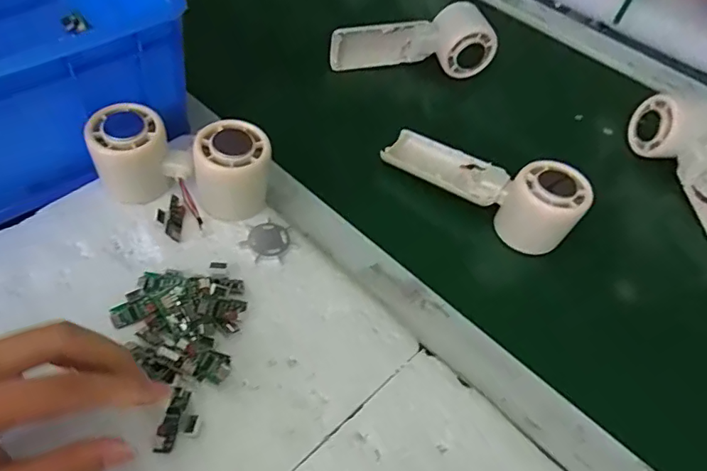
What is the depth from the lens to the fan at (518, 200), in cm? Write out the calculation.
Edge pixels: (402, 130), (563, 240)
Physical size across the line of sight ≈ 16.8 cm
Apparent size = √((563 − 402)² + (240 − 130)²) = 195 px
Focal length ≈ 500 px
Distance from the camera = focal length × physical size ÷ apparent size = 500 × 16.8 ÷ 195 = 43.1 cm
